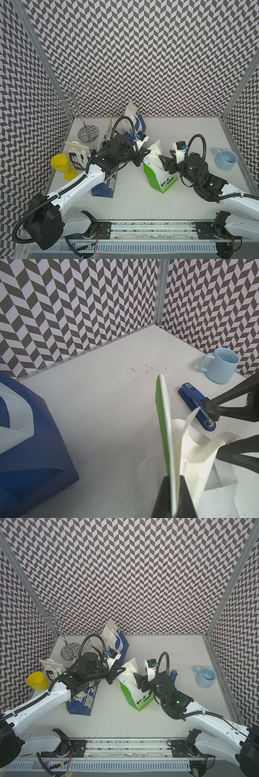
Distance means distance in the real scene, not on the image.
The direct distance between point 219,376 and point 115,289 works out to 46.1 centimeters.
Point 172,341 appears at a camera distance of 65.5 centimeters.
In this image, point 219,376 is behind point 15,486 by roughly 25.5 centimeters.
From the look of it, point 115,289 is 54.6 centimeters from the camera.
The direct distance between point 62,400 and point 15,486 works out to 24.7 centimeters.
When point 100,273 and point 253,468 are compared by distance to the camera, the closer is point 253,468.
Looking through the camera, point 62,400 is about 43.7 centimeters away.
